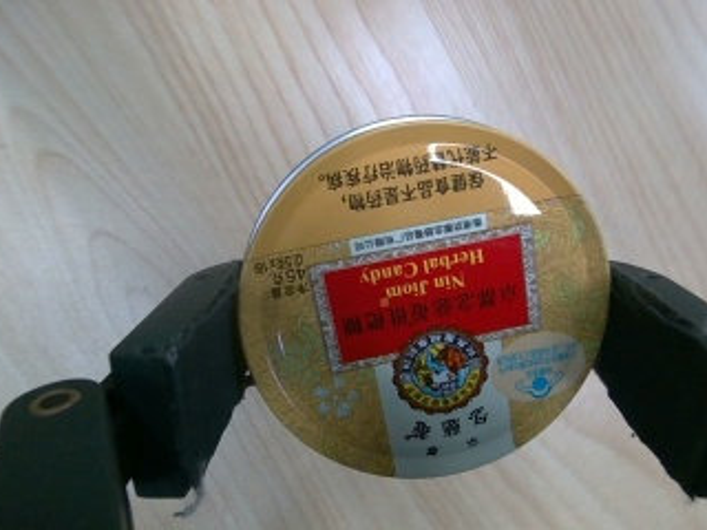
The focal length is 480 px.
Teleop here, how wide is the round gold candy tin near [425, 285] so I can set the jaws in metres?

0.067 m

